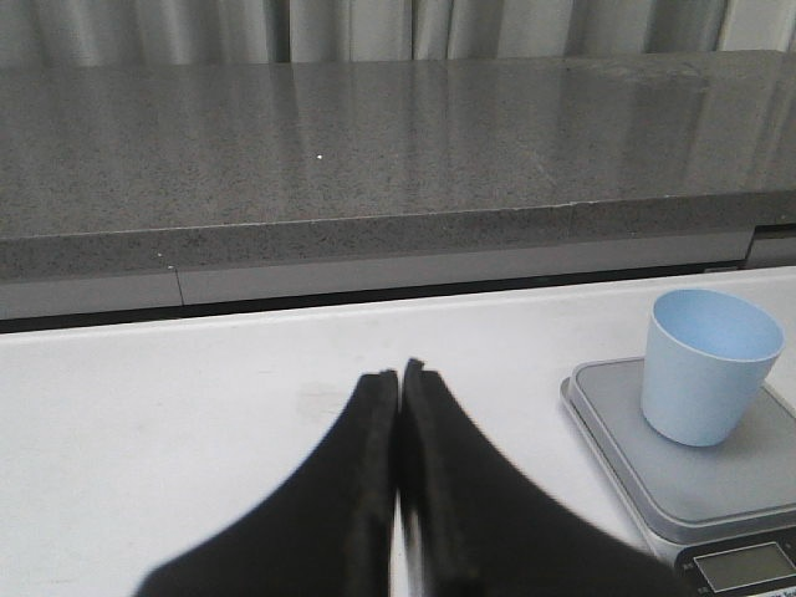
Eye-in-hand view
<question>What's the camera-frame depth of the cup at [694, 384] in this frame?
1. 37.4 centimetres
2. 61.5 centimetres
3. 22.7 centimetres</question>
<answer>1. 37.4 centimetres</answer>
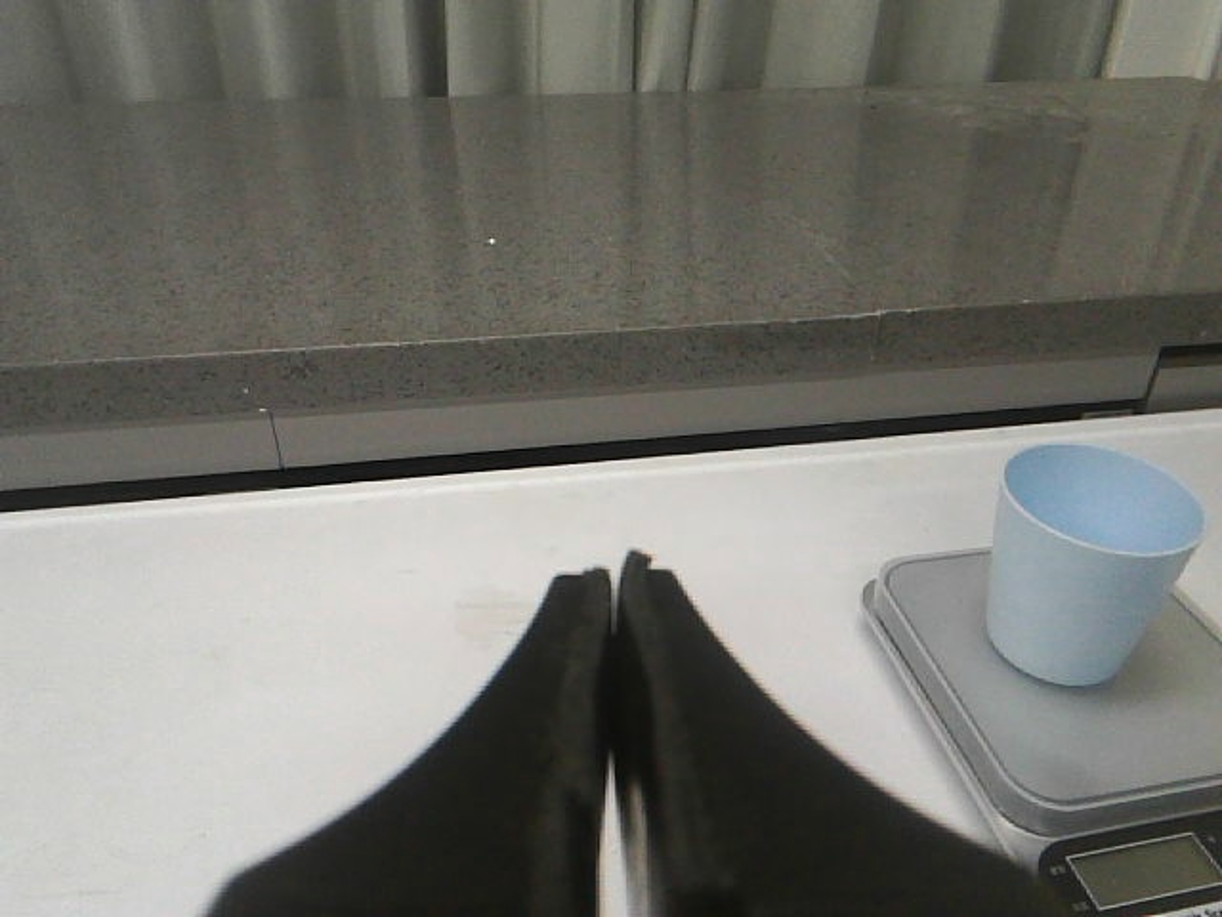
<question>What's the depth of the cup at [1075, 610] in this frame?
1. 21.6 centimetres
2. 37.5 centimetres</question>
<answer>2. 37.5 centimetres</answer>
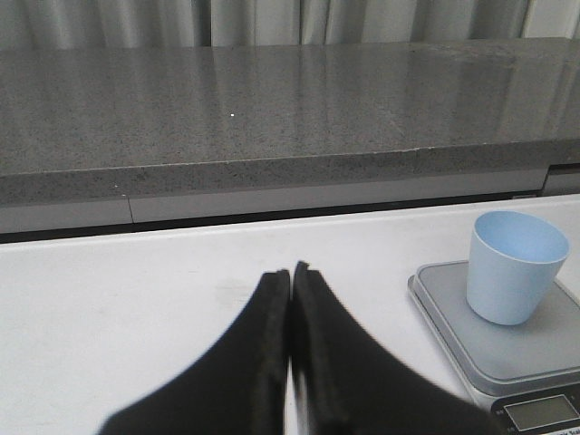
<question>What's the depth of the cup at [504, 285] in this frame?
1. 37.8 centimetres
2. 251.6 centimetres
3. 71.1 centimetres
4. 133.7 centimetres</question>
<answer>1. 37.8 centimetres</answer>
